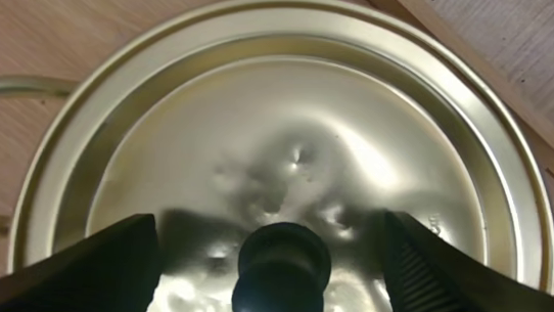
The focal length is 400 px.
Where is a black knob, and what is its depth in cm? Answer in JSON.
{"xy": [283, 264], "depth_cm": 9.6}
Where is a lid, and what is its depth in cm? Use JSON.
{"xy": [313, 113], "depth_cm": 12.5}
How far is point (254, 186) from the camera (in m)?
0.123
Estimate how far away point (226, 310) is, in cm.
12.3
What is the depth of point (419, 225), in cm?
10.2
